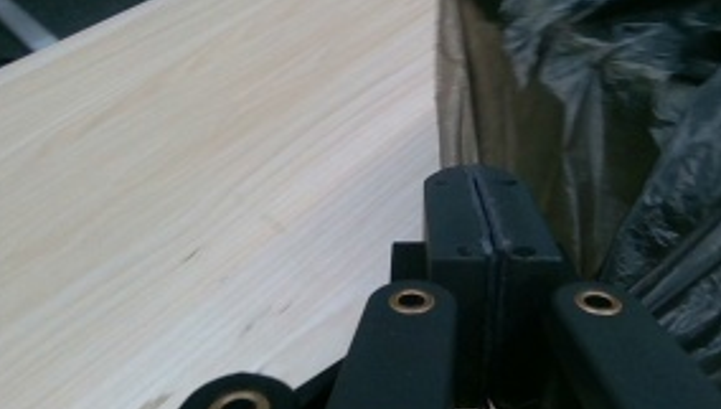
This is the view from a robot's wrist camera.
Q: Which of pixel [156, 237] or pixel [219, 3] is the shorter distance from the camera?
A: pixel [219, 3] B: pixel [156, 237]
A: B
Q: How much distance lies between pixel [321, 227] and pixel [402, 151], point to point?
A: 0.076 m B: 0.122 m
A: A
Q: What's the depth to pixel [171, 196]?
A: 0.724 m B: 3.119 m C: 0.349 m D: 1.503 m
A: C
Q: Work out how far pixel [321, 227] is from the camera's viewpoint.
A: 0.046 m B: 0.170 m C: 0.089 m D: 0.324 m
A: D
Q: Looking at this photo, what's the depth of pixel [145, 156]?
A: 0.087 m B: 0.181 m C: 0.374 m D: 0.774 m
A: C
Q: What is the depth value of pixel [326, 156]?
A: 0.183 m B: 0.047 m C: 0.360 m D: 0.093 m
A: C
